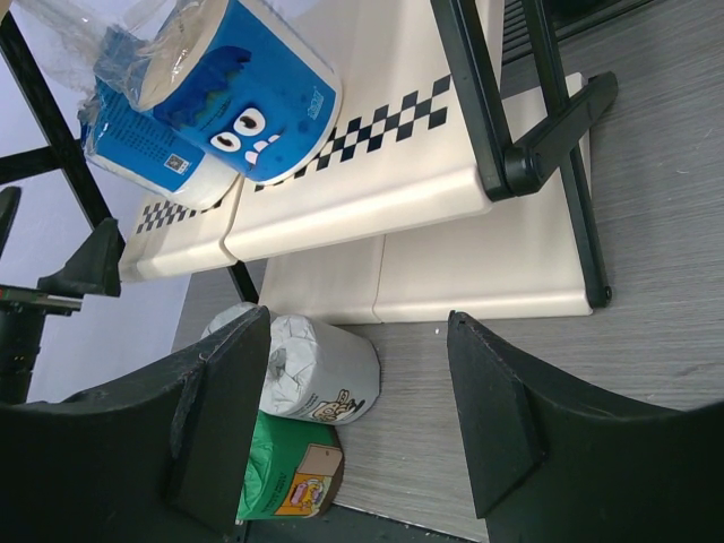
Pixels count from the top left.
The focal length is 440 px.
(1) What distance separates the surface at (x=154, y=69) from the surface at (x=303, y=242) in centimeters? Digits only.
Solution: 14.5
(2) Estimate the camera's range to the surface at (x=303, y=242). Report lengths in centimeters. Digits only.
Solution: 31.9
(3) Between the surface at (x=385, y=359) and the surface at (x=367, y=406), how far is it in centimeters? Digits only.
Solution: 5.6
